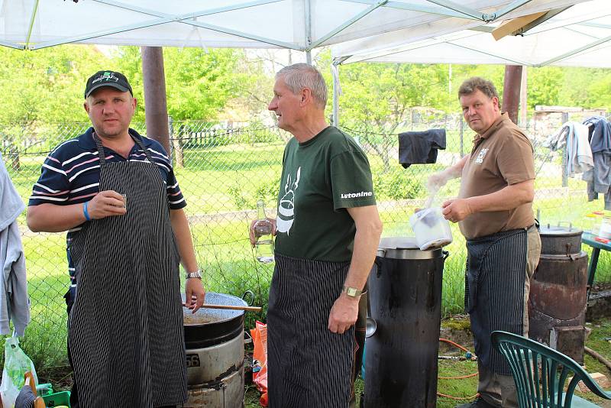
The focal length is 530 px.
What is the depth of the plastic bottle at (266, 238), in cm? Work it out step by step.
Edge pixels: (262, 200), (262, 263)
True size: about 36.4 cm
Size in pixels = 263 - 200 = 63 px
Distance from the camera = focal length * true size / size in pixels = 530 * 36.4 / 63 = 306.2 cm
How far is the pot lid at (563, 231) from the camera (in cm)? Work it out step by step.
Edge pixels: (539, 229), (582, 231)
True size: about 37.3 cm
Size in pixels = sqrt((582 - 539)^2 + (231 - 229)^2) = 43 px
Distance from the camera = focal length * true size / size in pixels = 530 * 37.3 / 43 = 459.7 cm
